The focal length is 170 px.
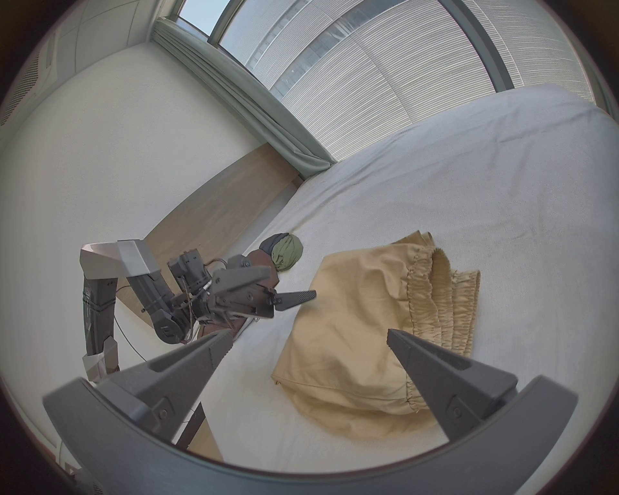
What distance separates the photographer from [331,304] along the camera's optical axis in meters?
0.246

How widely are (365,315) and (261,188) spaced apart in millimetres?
1159

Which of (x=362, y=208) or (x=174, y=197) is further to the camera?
(x=174, y=197)

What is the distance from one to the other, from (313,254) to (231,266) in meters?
0.242

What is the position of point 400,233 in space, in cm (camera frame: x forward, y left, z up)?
(28.1, -16.6, 2.8)

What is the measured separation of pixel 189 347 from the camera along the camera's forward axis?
0.192ft

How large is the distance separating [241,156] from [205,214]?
56.4cm

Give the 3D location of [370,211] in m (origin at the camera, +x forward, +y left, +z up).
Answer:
(0.399, -0.154, 0.091)

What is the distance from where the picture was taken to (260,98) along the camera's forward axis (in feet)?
3.059

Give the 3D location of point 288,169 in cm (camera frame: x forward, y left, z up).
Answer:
(133.1, 17.0, 66.4)

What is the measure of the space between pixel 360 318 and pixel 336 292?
6.2 cm

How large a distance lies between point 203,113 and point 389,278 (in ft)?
5.313

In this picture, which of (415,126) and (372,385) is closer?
(372,385)

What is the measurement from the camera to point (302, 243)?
0.539m

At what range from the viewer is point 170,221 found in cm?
75.9

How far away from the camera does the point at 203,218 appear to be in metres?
0.878

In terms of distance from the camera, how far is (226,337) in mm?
83

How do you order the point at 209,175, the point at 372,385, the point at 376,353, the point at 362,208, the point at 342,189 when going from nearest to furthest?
the point at 372,385
the point at 376,353
the point at 362,208
the point at 342,189
the point at 209,175

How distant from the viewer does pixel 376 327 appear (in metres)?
0.186

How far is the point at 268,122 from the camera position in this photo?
1.044 m

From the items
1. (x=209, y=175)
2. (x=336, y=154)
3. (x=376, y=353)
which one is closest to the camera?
(x=376, y=353)

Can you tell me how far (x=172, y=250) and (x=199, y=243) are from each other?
0.157 m

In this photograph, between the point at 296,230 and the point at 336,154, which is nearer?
the point at 296,230
